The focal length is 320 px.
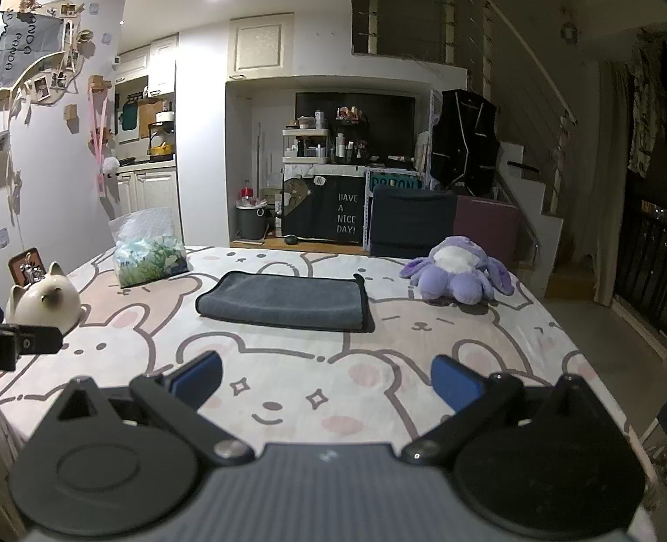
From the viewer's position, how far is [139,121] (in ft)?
8.413

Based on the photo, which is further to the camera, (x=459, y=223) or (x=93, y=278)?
(x=459, y=223)

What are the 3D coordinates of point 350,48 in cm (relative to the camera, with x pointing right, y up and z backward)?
(11.8, 148.2, -178.7)

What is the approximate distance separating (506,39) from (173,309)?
2.605 m

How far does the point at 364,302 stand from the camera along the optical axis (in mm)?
571

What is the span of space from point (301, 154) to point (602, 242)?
2727 millimetres

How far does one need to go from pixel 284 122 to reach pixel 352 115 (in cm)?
68.2

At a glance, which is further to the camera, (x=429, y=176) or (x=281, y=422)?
(x=429, y=176)

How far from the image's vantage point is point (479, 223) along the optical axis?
1.907 m

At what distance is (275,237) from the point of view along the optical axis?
100.70 inches

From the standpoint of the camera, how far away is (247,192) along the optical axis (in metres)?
2.511

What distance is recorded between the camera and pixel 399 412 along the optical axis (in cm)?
36.3

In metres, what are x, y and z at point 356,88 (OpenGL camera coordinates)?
(0.184, 1.408, -2.216)

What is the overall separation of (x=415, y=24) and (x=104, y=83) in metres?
1.949

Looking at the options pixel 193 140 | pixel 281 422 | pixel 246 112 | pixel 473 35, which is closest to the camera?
pixel 281 422

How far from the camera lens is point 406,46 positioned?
1.795 m

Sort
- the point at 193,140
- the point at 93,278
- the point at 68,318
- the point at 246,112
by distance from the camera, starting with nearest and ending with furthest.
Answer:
the point at 68,318, the point at 93,278, the point at 193,140, the point at 246,112

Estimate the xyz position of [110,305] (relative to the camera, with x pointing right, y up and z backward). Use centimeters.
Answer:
(-45.8, -6.8, -55.1)

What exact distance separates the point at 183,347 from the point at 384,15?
2.343m

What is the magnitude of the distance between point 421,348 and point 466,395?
16.06 inches

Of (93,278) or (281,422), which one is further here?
(93,278)

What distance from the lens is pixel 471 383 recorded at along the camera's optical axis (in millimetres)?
95

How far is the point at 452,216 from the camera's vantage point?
1.390m
